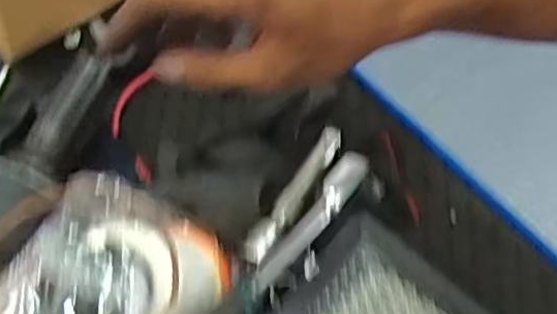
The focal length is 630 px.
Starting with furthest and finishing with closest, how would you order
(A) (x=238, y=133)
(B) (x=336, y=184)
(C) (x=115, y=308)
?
1. (A) (x=238, y=133)
2. (B) (x=336, y=184)
3. (C) (x=115, y=308)

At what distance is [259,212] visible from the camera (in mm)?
416

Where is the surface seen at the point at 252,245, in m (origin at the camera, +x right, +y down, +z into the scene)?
(-0.016, 0.057, 0.403)

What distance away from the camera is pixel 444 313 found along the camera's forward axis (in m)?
0.343

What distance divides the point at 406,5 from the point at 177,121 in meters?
0.209

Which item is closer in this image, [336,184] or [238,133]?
[336,184]

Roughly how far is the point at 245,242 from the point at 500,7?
215 mm

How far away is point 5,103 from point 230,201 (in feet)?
0.640

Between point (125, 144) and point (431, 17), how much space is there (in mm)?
243

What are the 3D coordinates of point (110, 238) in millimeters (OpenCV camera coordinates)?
(-90, 43, 336)

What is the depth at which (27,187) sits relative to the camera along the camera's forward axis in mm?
392

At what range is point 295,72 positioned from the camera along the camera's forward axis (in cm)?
34.7

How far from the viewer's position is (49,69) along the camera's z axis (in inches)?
19.47

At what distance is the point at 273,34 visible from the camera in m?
0.331

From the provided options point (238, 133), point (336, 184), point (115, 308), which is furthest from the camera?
point (238, 133)

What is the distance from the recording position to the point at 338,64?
35.5 centimetres

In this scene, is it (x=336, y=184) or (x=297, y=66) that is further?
(x=336, y=184)

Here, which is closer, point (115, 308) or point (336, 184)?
point (115, 308)

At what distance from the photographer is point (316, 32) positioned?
337 mm

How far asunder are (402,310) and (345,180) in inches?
4.41

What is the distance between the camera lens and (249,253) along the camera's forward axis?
1.317 ft

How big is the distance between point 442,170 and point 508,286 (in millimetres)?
96

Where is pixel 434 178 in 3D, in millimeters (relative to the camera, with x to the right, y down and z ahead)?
(117, 16, 468)
